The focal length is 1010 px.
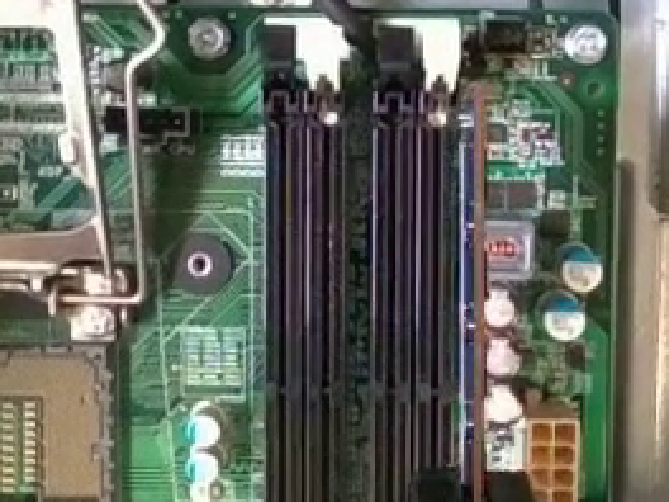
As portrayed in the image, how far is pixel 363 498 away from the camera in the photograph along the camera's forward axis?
0.641ft

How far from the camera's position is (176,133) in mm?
191

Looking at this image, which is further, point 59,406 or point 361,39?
point 59,406

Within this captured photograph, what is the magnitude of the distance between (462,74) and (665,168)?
0.157 feet

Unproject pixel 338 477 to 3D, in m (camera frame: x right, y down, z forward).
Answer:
(0.001, 0.043, 0.195)

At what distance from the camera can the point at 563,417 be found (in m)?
0.19

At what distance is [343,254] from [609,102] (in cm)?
5.9

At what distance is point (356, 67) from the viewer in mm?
180

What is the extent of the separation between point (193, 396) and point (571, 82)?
0.313 feet

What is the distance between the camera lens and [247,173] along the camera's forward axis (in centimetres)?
19.4

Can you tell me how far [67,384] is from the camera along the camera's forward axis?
0.20 metres

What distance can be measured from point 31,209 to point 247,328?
4.7 cm

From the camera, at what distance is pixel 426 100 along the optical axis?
0.587 ft

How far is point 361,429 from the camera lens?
19.4 cm

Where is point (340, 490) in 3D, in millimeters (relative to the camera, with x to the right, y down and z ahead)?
(1, 46, 196)

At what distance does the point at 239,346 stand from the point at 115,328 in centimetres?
2.4

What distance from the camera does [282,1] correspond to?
193 millimetres

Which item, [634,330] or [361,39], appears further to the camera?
[634,330]

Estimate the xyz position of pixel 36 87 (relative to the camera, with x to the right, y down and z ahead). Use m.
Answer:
(-0.057, -0.031, 0.194)

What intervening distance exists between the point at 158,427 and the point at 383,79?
8.1 centimetres
